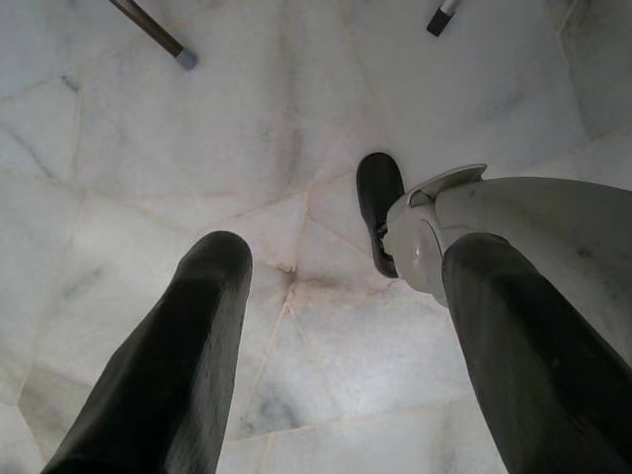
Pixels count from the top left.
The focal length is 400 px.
Camera distance of the spot at pixel (433, 76)? (in cm) Roughly is fine. 57 centimetres.
Tell me the distance between the camera and the spot at pixel (10, 248). (in cm) Roughly is fine. 64 centimetres.
Are the camera and the spot at pixel (373, 402) less than 100 centimetres apart? Yep.
Please tell me the depth of the spot at pixel (333, 151) as seen from the camera. (in cm) Roughly is fine. 59 centimetres.
The spot at pixel (297, 199) is less than 100 centimetres from camera, true? Yep.
